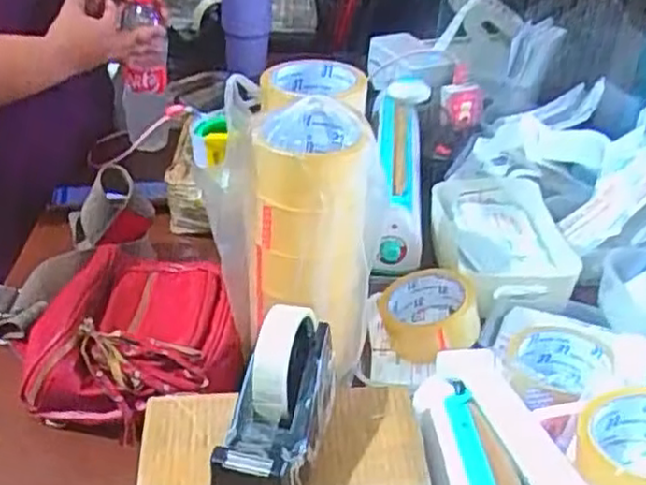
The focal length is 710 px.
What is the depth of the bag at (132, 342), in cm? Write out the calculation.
Edges: (20, 351), (241, 351)
Real span ≈ 21.9 cm
Span in pixels = 241 − 20 = 221 px
Distance from the camera = focal length × real span / span in pixels = 710 × 21.9 / 221 = 70.4 cm
